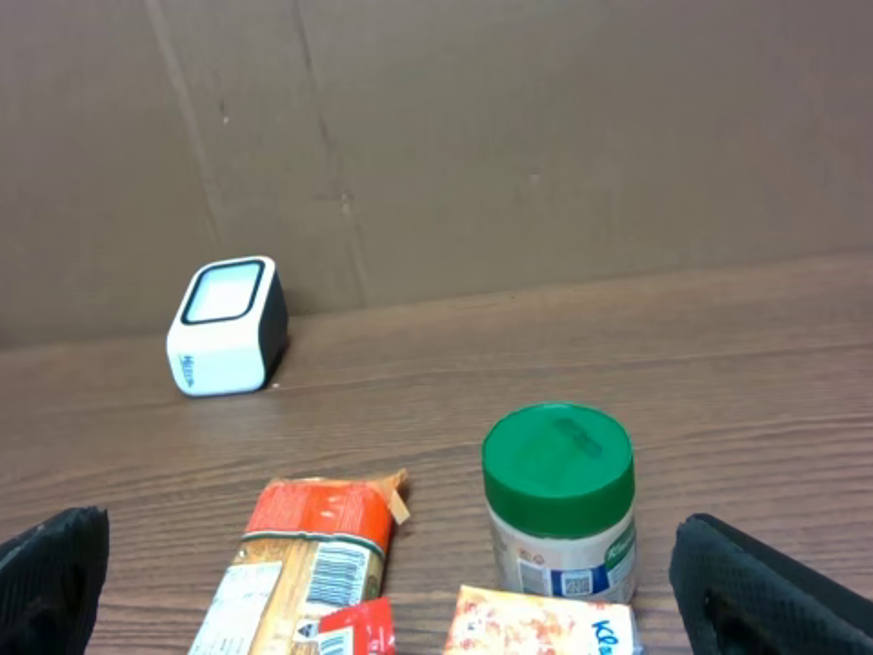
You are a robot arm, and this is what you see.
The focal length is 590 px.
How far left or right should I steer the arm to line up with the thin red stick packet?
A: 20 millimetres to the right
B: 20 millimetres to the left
B
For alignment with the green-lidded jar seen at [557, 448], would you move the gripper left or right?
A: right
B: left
A
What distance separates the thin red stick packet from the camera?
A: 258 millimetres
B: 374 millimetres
A
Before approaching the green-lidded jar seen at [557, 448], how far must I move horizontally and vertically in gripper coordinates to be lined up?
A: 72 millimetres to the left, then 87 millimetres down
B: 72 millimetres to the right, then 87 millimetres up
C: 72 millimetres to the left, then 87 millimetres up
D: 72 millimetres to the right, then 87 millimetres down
D
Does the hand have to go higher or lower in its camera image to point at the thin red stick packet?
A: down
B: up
A
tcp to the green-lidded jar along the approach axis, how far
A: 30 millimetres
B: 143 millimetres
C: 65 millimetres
B
